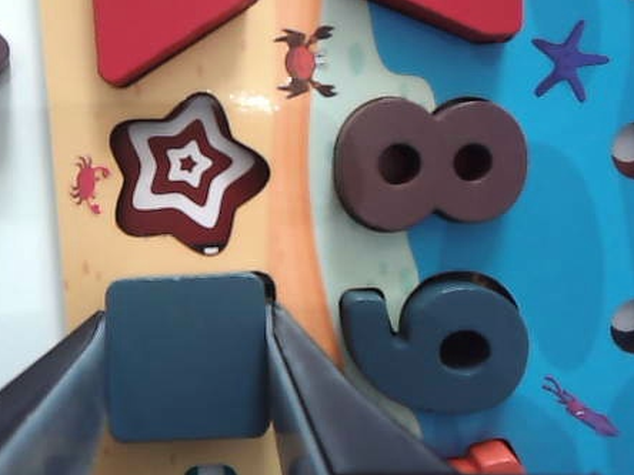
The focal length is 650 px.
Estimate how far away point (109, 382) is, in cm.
11.7
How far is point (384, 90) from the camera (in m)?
0.131
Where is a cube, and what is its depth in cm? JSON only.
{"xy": [187, 353], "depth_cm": 11.7}
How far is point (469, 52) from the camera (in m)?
0.130
